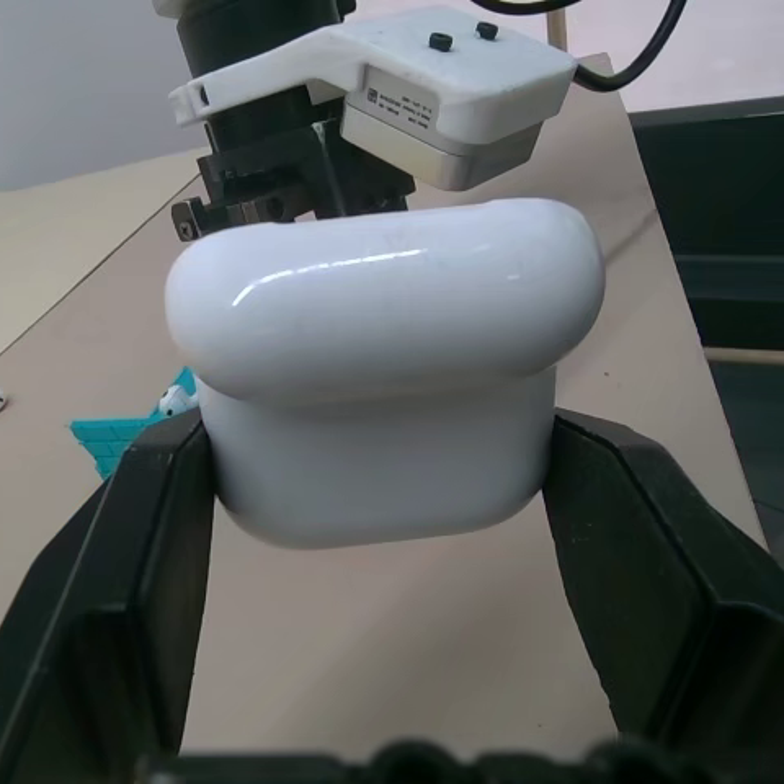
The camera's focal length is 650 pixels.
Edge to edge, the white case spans 4 cm.
